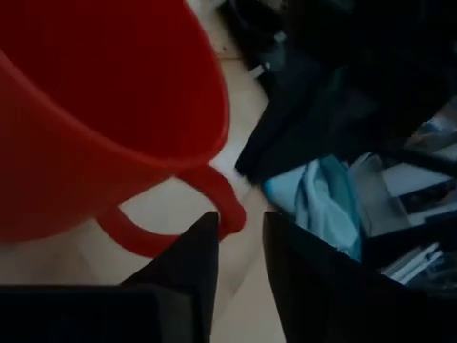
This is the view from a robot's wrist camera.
Relative to where the gripper currently aims, the red cup lies 0.082 m left and 0.040 m up.
Aiming the end effector at the handle requires, in the camera image, a move down.
The arm's lateral step to align the jaws with the handle is 0.041 m left.
Looking down the gripper's axis, the fingertips are behind the handle by 0.025 m.
Depth-wise, along the approach, the red cup lies in front of the fingers by 0.056 m.
